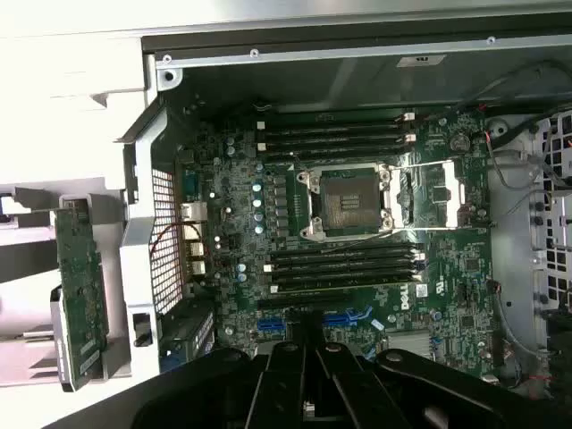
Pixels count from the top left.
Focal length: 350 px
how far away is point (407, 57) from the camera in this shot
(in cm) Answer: Estimated at 22.9 cm.
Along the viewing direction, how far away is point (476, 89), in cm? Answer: Depth: 30.9 cm.
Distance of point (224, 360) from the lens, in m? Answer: I'd estimate 0.100 m.
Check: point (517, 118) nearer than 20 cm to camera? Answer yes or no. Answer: No
